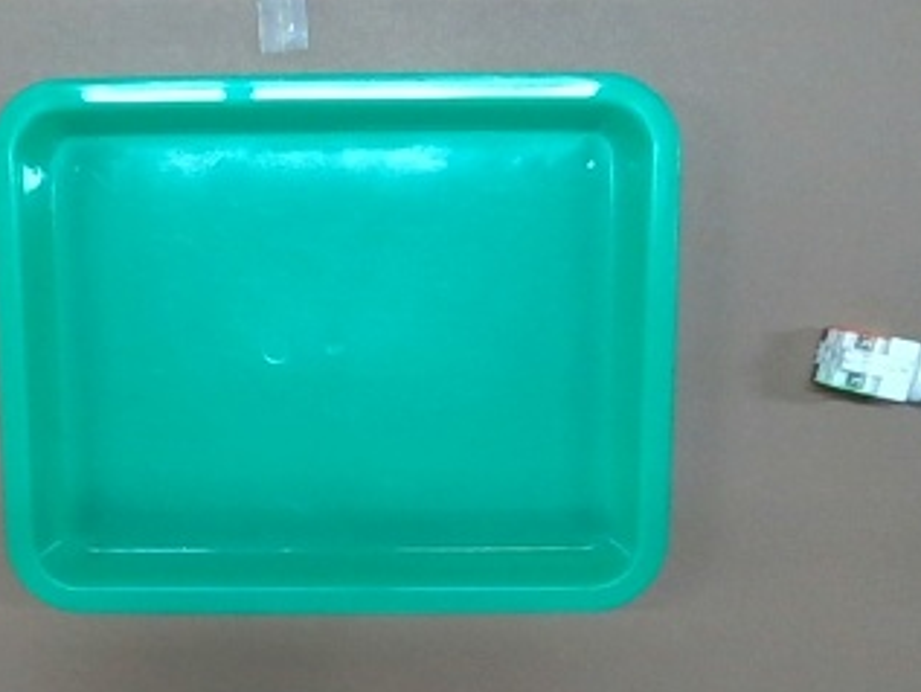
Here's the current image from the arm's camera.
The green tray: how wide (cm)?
33.1 cm
